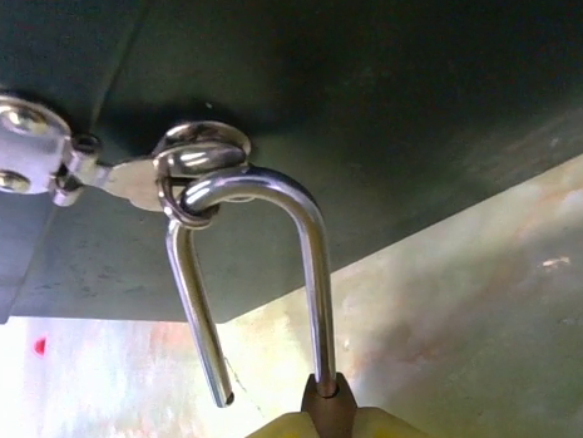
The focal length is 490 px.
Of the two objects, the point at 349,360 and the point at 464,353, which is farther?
the point at 349,360

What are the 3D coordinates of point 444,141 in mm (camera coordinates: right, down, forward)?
(24, -12, 76)

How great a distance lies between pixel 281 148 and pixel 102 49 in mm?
29

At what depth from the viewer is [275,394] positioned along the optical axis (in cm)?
15.0

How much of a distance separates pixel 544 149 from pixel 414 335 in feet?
0.157

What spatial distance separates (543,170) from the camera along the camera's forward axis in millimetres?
84

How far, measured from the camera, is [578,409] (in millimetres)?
72

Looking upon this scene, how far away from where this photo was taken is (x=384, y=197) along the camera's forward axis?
3.66 inches

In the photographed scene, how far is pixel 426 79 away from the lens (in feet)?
0.208

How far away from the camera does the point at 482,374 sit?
0.088 m

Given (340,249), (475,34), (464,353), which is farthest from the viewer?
(340,249)

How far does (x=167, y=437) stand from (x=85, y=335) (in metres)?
0.221

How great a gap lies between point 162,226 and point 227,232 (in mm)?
13

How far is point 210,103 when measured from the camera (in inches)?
2.61

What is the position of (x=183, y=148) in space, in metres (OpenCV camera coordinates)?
(-0.015, -0.010, 0.072)

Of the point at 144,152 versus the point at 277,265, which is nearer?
the point at 144,152

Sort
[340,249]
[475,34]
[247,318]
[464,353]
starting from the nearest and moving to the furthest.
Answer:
1. [475,34]
2. [464,353]
3. [340,249]
4. [247,318]

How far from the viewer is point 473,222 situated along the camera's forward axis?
96 mm

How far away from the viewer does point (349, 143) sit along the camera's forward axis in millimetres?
76

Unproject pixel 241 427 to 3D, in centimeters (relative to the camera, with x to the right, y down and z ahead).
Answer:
(-1.7, 7.1, 16.5)

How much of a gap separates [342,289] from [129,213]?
5.8cm

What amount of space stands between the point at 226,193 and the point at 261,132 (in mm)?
10

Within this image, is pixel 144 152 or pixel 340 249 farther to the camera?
pixel 340 249
